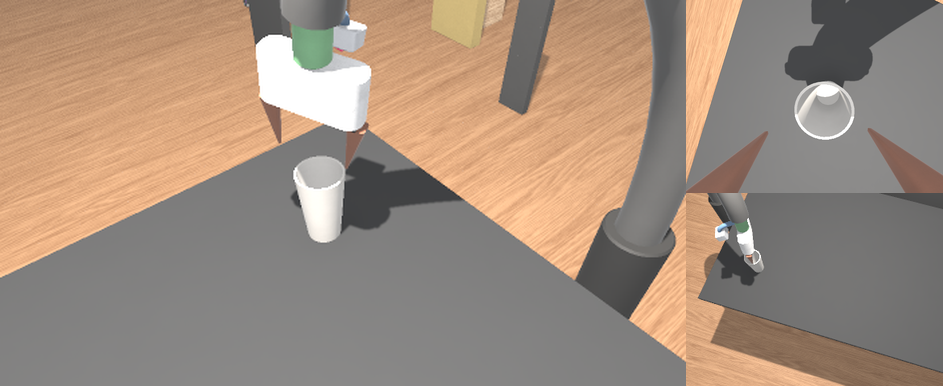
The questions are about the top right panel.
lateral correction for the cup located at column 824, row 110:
right
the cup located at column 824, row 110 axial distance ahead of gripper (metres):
0.11
